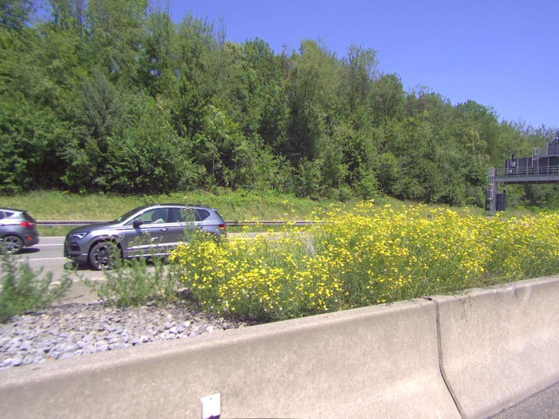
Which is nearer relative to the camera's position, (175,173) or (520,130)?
(175,173)

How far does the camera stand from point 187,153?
104ft

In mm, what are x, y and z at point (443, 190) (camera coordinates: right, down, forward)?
(23794, -2596, 51317)

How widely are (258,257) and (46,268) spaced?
280 inches

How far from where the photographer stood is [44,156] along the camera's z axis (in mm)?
25230

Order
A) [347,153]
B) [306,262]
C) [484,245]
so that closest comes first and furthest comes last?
[306,262]
[484,245]
[347,153]

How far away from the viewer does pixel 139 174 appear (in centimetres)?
2564

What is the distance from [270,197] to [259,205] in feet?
9.78

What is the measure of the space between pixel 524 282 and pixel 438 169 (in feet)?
170

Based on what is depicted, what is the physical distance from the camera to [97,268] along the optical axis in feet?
26.3

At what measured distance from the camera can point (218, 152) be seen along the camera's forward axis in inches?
1479

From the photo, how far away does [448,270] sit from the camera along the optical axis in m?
3.16

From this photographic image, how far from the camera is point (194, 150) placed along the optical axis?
32.0 meters

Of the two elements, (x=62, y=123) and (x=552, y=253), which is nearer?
(x=552, y=253)

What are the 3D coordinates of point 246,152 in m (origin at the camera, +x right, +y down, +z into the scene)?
(-3.27, -5.40, 33.90)

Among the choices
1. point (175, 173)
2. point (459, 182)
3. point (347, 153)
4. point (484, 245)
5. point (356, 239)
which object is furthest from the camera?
point (459, 182)

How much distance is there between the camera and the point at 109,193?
24.8 meters

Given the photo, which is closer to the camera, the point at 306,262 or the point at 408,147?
the point at 306,262

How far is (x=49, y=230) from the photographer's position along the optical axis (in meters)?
10.9

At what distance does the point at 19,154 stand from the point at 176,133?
12669 mm

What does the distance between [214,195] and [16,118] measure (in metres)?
14.6

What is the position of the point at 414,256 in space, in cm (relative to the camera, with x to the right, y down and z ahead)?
(114, 39, 299)

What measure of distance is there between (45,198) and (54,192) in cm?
175
